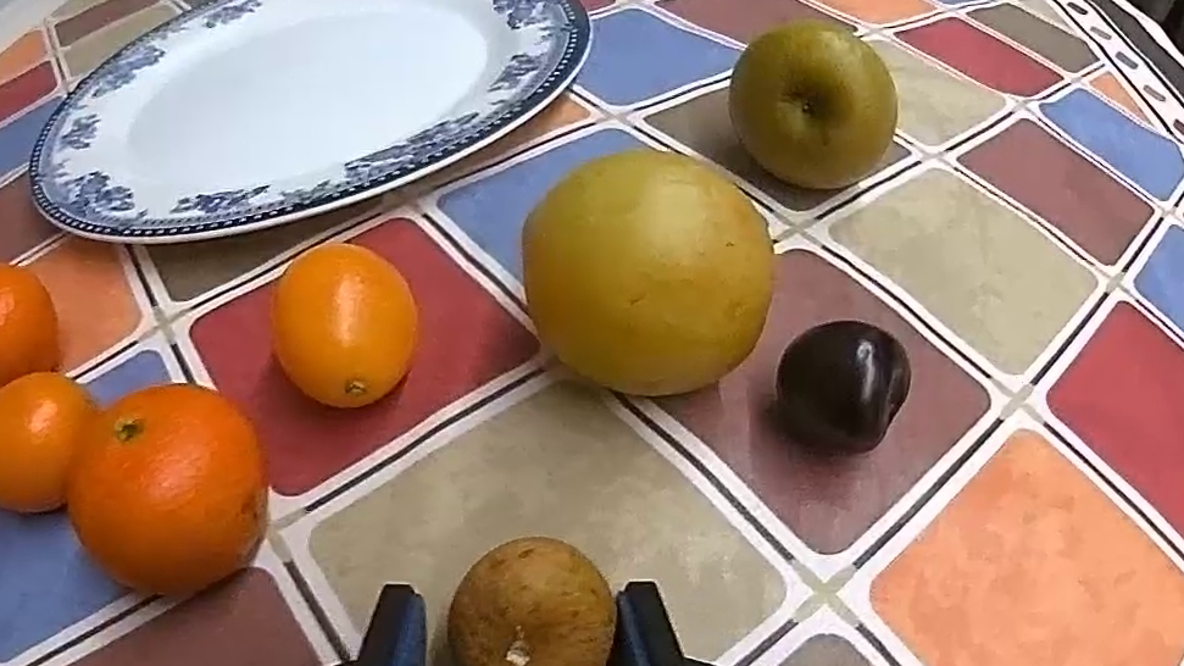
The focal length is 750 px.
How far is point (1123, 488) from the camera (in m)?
0.135
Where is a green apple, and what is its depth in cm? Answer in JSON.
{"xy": [812, 100], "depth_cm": 17.7}
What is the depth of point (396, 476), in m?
0.152
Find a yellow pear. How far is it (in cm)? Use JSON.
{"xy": [648, 271], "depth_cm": 13.0}
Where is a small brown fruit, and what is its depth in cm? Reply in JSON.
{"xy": [532, 625], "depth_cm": 10.8}
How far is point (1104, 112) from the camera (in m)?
0.242
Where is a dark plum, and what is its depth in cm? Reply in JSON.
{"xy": [843, 381], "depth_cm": 13.3}
